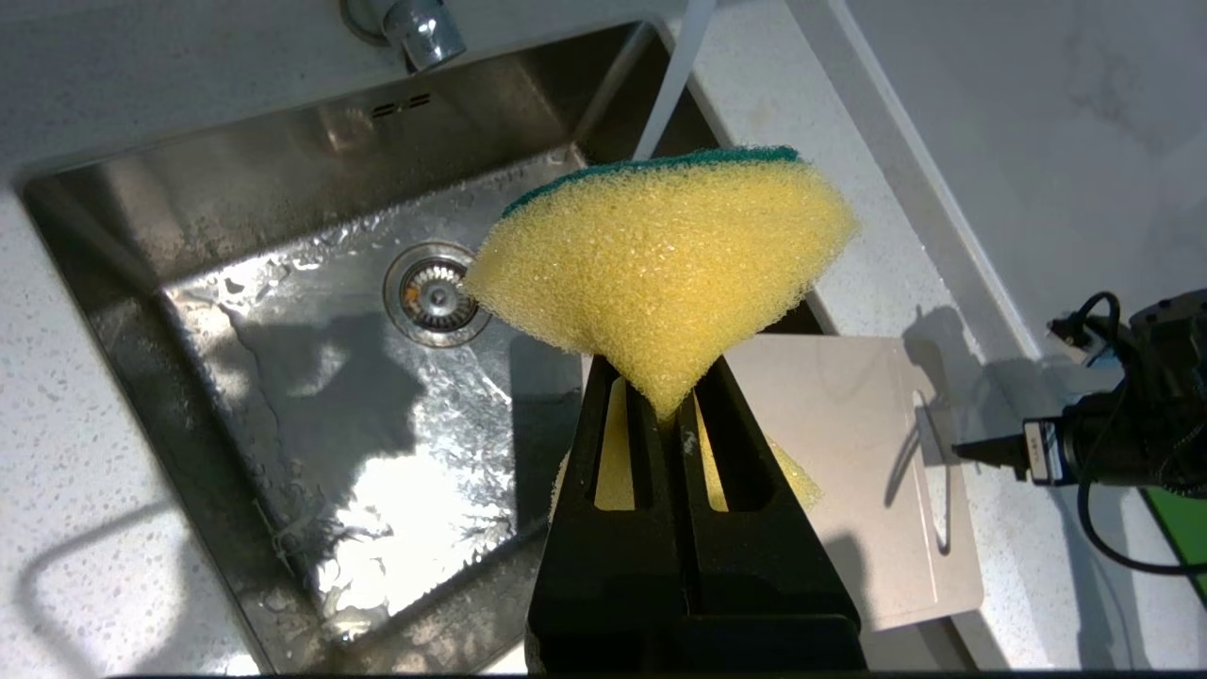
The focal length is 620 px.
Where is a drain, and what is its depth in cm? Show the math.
Position in the image: (429, 305)
Endpoints: (418, 245), (447, 347)
Size in the image = sqrt((447 - 418)^2 + (347 - 245)^2) = 106 px
Real size: about 10.9 cm
Distance from the camera = focal length * real size / size in the image = 620 * 10.9 / 106 = 63.8 cm
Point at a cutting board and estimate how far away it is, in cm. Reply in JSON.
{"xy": [840, 394], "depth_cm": 50.8}
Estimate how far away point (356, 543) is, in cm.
54.0
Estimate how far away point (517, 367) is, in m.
0.64
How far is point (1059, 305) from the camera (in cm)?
51.9
